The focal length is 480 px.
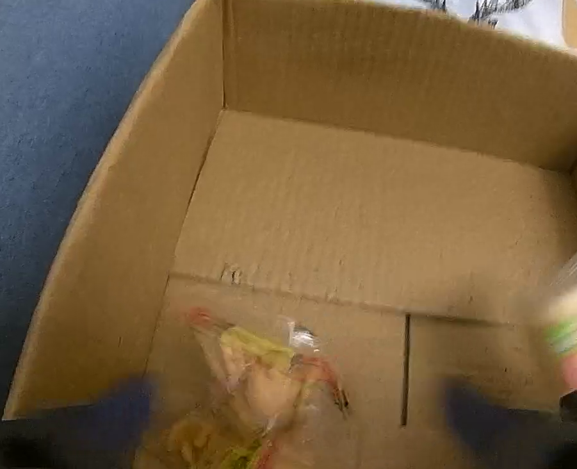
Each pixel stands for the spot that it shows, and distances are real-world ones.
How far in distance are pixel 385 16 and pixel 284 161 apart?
0.356 ft

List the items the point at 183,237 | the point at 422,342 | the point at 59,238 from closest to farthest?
1. the point at 59,238
2. the point at 422,342
3. the point at 183,237

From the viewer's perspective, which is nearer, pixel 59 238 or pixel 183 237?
pixel 59 238

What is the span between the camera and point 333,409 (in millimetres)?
210

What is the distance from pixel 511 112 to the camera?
27.5 cm

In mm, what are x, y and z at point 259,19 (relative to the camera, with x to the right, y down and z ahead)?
(-17, -125, 257)

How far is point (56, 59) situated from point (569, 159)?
1.069ft

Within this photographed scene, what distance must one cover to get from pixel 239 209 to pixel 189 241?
3.5cm

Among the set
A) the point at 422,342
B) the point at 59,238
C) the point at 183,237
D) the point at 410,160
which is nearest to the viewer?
the point at 59,238

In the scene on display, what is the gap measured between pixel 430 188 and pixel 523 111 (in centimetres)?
8.1

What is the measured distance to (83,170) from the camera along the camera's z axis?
214 mm

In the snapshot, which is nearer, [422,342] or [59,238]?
[59,238]

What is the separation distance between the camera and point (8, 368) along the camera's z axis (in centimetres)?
15.5

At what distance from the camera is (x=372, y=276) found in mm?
255

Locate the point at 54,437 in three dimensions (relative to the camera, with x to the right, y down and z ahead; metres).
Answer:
(-0.044, 0.037, 0.076)

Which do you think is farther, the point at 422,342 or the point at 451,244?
the point at 451,244

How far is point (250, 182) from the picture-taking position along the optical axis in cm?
28.6

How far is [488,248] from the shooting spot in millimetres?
268

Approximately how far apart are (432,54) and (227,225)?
156 millimetres

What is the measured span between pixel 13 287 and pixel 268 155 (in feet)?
0.583

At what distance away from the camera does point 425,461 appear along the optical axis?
20.0 cm

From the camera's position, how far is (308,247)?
0.863 feet

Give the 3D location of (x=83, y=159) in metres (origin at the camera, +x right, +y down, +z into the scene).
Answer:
(-0.099, -0.037, 0.215)
